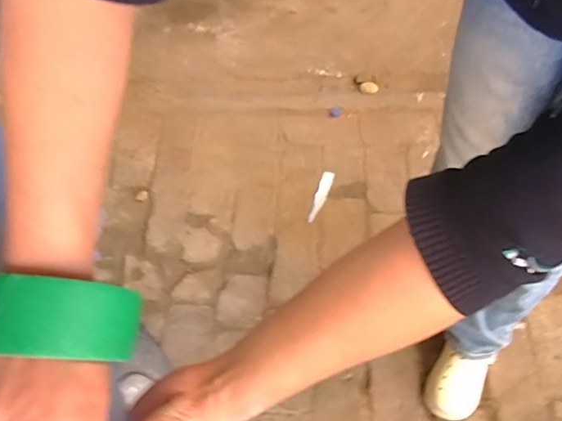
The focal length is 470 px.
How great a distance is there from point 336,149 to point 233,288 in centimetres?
50.6

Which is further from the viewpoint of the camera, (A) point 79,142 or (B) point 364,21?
(B) point 364,21

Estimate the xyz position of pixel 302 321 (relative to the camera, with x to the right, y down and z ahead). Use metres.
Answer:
(0.016, 0.081, 0.348)

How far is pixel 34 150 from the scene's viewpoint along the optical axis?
11.58 inches

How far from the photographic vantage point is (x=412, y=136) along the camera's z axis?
4.506 feet

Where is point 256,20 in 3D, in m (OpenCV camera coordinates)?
(-0.081, -0.653, 1.619)

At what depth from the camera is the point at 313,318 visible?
34.3 centimetres

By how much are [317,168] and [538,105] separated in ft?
2.506

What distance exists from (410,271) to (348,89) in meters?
1.236

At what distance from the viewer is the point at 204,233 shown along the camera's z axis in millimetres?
1270

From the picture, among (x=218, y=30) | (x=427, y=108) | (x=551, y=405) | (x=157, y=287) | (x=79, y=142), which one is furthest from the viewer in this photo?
(x=218, y=30)

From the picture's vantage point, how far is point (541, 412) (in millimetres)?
1003

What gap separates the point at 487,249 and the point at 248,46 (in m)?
1.419

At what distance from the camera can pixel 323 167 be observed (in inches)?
53.09

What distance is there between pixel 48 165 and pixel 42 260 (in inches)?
2.38

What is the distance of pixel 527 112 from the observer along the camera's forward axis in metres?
0.627

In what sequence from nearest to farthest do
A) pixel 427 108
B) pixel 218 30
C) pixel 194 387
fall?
pixel 194 387 → pixel 427 108 → pixel 218 30

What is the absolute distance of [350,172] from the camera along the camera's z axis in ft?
4.383

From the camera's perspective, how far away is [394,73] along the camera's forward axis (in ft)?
4.841

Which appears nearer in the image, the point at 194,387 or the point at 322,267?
the point at 194,387

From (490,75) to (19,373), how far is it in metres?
0.590

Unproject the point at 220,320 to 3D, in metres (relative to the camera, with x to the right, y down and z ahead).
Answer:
(-0.141, 0.262, 1.153)
